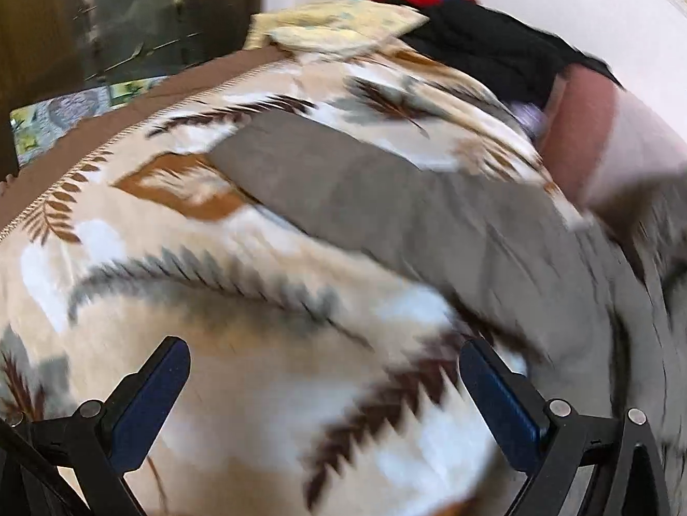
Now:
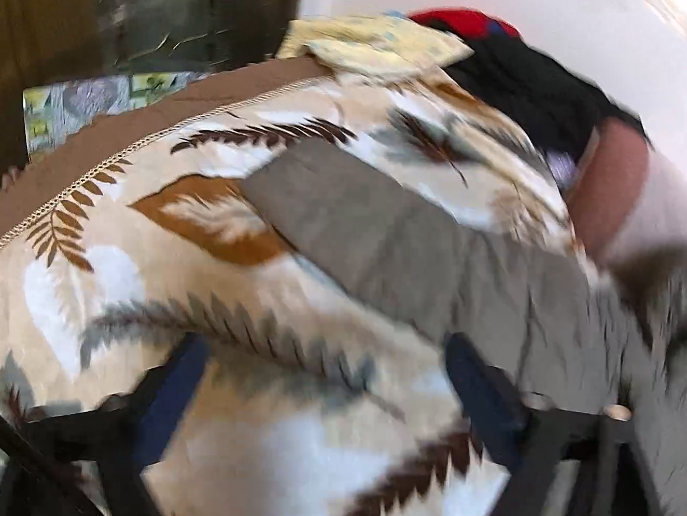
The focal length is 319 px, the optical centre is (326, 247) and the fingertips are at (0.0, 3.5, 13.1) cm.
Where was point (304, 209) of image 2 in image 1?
[264, 168]
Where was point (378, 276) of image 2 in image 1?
[334, 216]
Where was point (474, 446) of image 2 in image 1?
[448, 375]
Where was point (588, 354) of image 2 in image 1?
[569, 282]
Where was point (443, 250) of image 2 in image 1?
[398, 189]
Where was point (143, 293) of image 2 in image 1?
[123, 253]
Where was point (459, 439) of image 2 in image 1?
[431, 366]
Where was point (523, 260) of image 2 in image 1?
[487, 195]
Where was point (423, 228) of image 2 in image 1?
[379, 173]
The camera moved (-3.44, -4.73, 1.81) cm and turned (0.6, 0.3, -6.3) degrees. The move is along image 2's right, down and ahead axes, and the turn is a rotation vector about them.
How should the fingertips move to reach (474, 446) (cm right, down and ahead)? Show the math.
Same point in image 1: (448, 375)
Lens distortion: too large to triangulate
Depth ≈ 19.0 cm
Right of the camera ≈ 11.3 cm
Down from the camera ≈ 15.2 cm
From the fingertips = (right, down, depth) - fingertips = (11.3, 15.2, 19.0) - (0.0, 3.5, 13.1) = (11.3, 11.7, 5.9) cm
Between the fingers? no
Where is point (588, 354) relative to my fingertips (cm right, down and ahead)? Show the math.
Same point in image 1: (569, 282)
Lens distortion: too large to triangulate
Depth ≈ 19.7 cm
Right of the camera ≈ 23.1 cm
Down from the camera ≈ 9.5 cm
From the fingertips = (right, down, depth) - fingertips = (23.1, 9.5, 19.7) - (0.0, 3.5, 13.1) = (23.1, 6.0, 6.6) cm
Between the fingers? no
